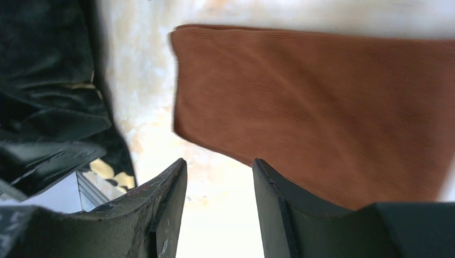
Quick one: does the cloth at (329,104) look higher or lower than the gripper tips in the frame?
In the frame, the cloth at (329,104) appears higher than the gripper tips.
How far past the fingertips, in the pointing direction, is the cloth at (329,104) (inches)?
Close to 2.6 in.
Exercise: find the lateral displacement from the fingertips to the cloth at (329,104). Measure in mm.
Something like 92 mm right.
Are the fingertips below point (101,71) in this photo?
Yes.
